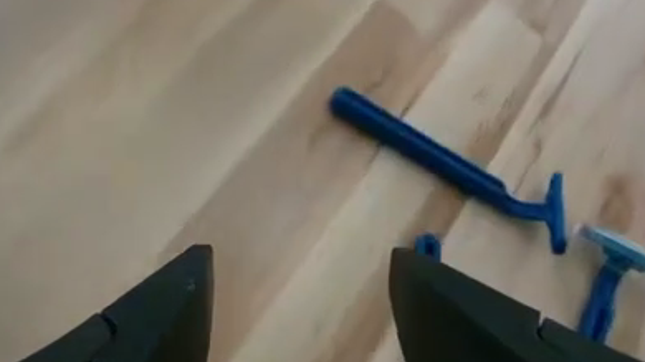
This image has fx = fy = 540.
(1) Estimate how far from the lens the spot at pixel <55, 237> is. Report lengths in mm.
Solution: The depth is 177 millimeters.
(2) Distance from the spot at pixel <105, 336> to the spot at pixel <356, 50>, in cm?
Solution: Roughly 20.5 centimeters.
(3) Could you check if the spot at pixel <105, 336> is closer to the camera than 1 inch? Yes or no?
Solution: No.
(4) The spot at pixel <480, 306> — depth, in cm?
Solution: Roughly 8.1 centimeters.
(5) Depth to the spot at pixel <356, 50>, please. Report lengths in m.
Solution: Its depth is about 0.249 meters.
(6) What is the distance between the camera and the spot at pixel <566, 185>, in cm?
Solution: Roughly 27.1 centimeters from the viewpoint.
